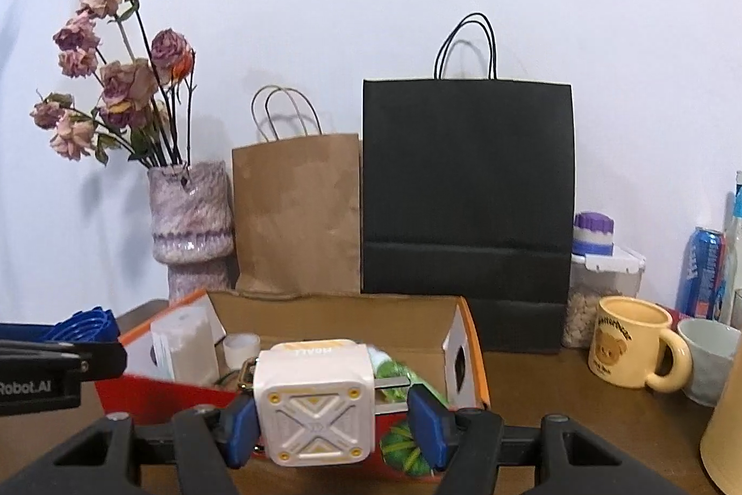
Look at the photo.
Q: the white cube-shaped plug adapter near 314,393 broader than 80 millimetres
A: nope
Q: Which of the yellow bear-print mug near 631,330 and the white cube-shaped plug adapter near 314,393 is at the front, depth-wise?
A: the white cube-shaped plug adapter
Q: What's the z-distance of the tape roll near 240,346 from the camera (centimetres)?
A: 46.3 centimetres
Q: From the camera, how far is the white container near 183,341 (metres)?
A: 0.358 metres
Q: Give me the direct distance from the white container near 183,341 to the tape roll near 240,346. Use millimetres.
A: 111 millimetres
